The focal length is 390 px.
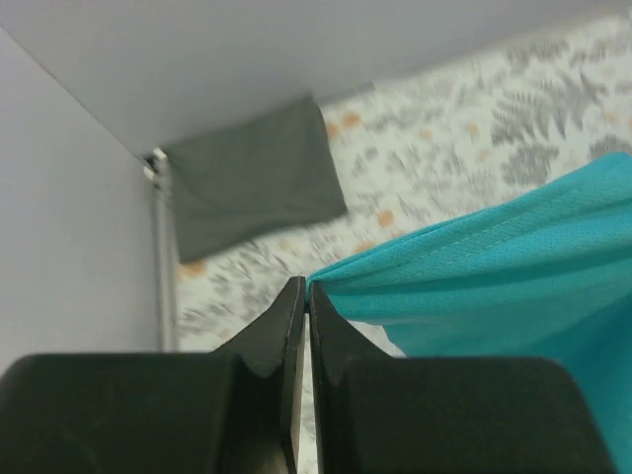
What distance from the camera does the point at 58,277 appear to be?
36.8 cm

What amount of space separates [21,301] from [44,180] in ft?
0.441

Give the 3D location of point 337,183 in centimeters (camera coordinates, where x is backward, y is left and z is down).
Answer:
(-49.2, -3.7, -7.3)

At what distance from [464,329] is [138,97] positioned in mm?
512

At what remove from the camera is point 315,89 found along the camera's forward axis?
22.46 inches

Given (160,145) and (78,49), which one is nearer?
(78,49)

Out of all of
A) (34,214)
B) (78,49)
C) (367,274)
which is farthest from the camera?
(78,49)

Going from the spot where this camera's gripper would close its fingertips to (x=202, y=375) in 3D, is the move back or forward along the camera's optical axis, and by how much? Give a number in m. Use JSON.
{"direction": "back", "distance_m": 0.117}

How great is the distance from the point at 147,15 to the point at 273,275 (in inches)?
12.93

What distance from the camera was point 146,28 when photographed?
0.442 m

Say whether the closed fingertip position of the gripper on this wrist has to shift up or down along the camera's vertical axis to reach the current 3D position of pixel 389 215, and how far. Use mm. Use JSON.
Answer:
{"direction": "up", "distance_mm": 48}

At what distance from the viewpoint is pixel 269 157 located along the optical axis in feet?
1.755

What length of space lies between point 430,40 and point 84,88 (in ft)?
1.525

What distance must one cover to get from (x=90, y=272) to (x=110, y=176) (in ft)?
0.504

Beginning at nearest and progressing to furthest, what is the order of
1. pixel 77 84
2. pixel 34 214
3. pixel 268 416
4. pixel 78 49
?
pixel 268 416 → pixel 34 214 → pixel 78 49 → pixel 77 84

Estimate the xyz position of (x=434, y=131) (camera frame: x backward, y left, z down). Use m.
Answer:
(-0.507, -0.165, -0.143)

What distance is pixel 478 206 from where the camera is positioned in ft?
1.468

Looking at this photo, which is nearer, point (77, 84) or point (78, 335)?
point (78, 335)

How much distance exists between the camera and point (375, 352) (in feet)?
0.262

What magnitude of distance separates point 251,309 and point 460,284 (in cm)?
33.6

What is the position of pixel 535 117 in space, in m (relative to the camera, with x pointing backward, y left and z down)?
(-0.480, -0.285, -0.155)

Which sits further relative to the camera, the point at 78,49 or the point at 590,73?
the point at 590,73

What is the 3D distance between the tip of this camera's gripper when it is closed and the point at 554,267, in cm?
10.3

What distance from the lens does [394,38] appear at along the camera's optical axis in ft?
1.704

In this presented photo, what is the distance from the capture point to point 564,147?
1.489 ft

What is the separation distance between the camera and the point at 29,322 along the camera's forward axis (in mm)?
322

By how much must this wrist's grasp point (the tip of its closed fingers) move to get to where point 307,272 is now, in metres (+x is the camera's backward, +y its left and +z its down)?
(-0.316, -0.001, 0.020)
